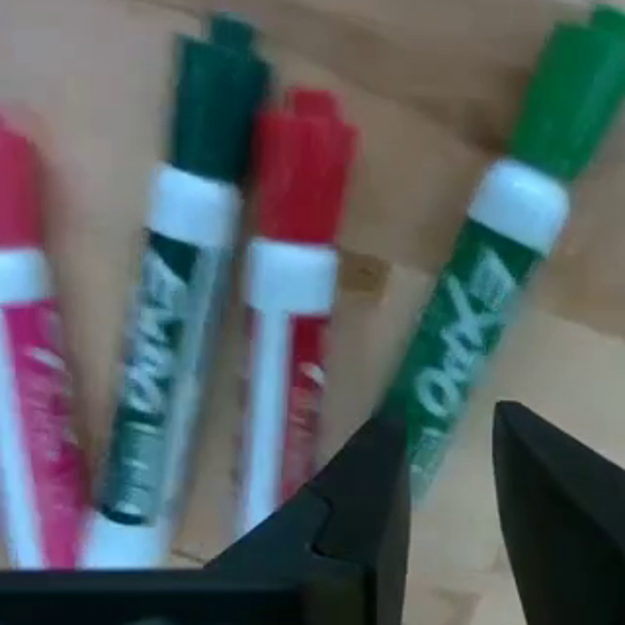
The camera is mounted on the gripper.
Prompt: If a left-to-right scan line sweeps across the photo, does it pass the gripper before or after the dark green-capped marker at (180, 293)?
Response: After.

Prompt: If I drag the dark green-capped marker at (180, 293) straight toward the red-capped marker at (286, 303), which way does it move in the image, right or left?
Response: Right.

